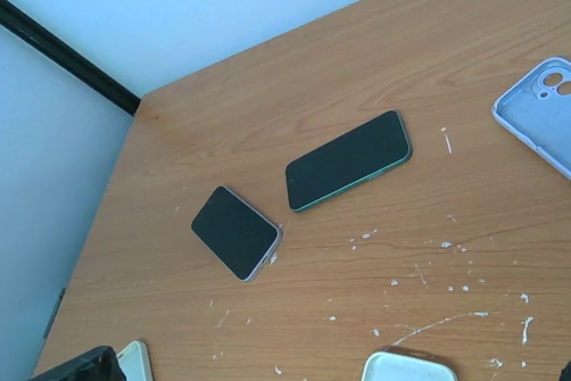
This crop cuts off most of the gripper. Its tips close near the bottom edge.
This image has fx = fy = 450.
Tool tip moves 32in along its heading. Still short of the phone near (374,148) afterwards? No.
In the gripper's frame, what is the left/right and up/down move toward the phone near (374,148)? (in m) Right by 0.035m; down by 0.076m.
